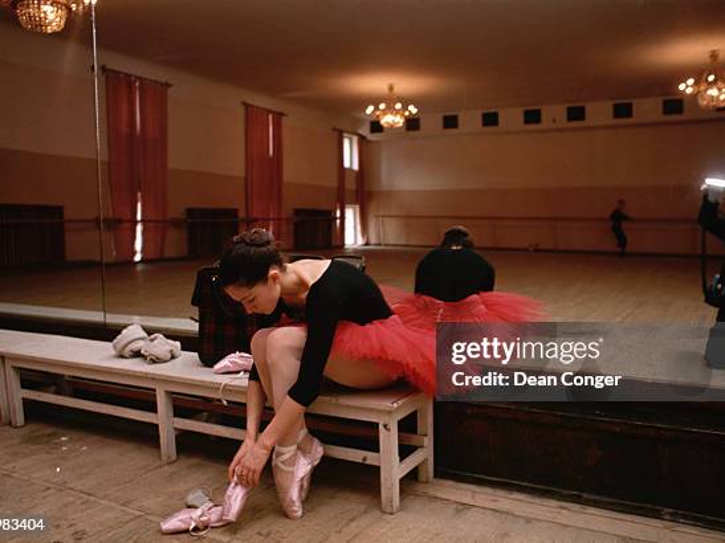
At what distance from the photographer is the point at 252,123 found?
11385 mm

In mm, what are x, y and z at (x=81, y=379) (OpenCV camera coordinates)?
(-1457, 560, 3203)

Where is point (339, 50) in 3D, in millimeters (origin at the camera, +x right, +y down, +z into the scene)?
(-314, -3074, 8602)

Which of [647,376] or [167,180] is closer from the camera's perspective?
[647,376]

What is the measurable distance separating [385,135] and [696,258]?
755cm

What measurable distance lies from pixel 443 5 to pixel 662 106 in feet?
24.0

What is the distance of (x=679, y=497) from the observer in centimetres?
200

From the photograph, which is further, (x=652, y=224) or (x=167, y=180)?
(x=652, y=224)

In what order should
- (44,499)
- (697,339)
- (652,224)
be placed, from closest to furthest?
(44,499) → (697,339) → (652,224)

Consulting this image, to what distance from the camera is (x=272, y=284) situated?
1.86 meters

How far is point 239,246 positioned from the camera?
184cm

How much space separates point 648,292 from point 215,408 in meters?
4.52

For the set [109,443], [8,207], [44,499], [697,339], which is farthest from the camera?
[8,207]

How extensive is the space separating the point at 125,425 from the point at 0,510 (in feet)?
2.92

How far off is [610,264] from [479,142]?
559 cm

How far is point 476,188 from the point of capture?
14419 mm

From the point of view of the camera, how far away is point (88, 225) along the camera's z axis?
340 inches

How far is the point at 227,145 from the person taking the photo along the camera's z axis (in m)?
10.9

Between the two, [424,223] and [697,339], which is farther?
[424,223]

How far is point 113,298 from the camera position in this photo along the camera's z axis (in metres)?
5.19

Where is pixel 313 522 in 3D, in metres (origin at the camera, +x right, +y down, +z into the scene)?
(-0.15, 0.78, 1.91)

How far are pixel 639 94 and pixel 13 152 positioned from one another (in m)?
10.8

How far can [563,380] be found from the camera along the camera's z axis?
7.42 feet
